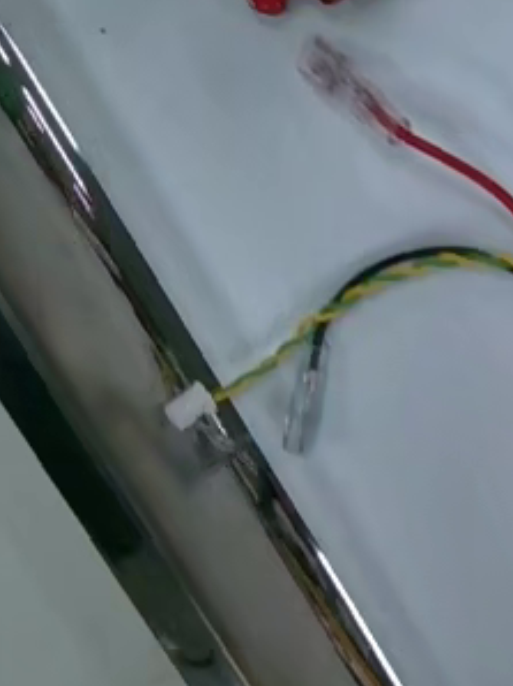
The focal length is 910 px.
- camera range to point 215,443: 18 cm.
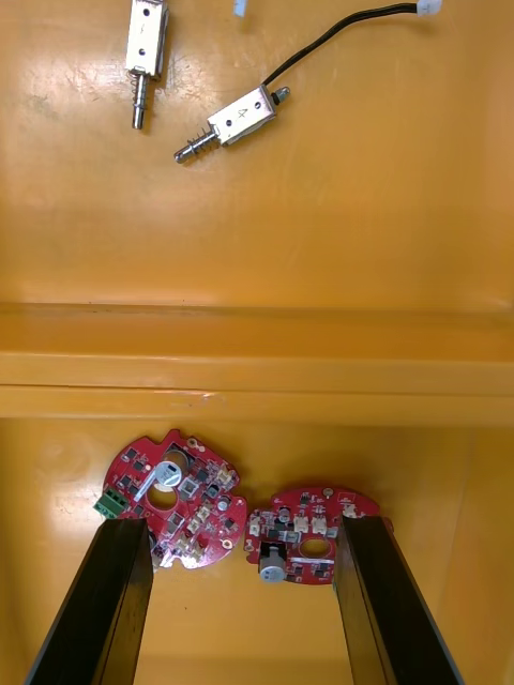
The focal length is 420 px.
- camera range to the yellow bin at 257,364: 17 cm.
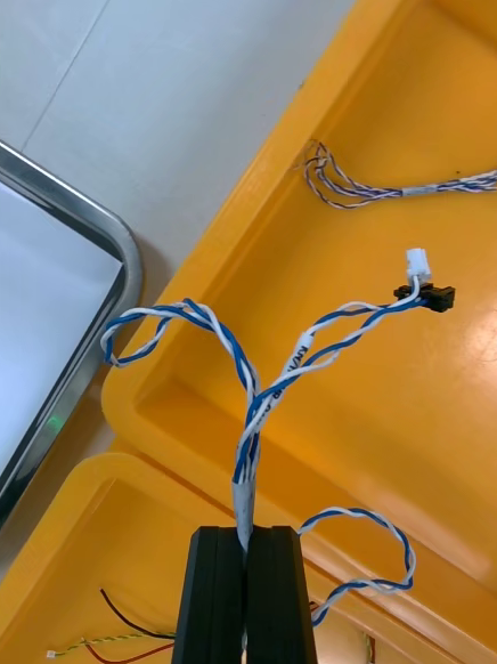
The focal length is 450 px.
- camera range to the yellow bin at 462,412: 28 cm.
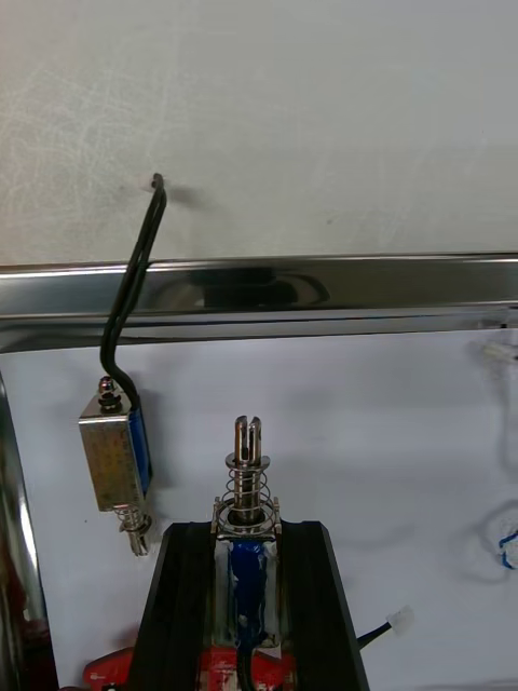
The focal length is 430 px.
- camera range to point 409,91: 12 cm.
